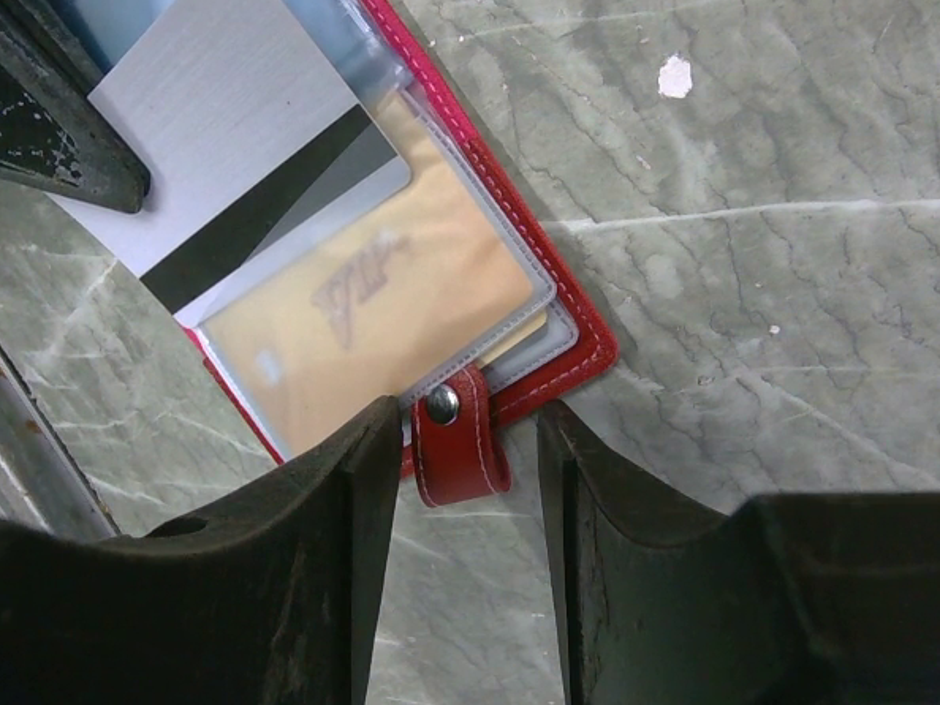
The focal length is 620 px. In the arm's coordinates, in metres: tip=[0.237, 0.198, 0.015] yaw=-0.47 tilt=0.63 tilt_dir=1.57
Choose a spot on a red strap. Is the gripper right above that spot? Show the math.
Red strap: pixel (461, 465)
Where the gripper would land: (480, 403)
Error right in the image ≈ -0.002 m
Error up in the image ≈ -0.012 m
Image right, in the arm's axes = (cos(yaw), sin(yaw)) = (cos(-0.47), sin(-0.47)) = (0.892, -0.453)
Image up, in the arm's axes = (-sin(yaw), cos(yaw)) = (0.453, 0.892)
Move = error right · image right + error up · image up = -0.002 · (0.892, -0.453) + (-0.012) · (0.453, 0.892) = (-0.007, -0.010) m
New position = tip + move = (0.237, 0.198) + (-0.007, -0.010) = (0.230, 0.188) m
Distance to move = √((-0.007)² + (-0.010)²) = 0.012 m
Lined up (within 0.02 m)? 0.012 < 0.02, so yes
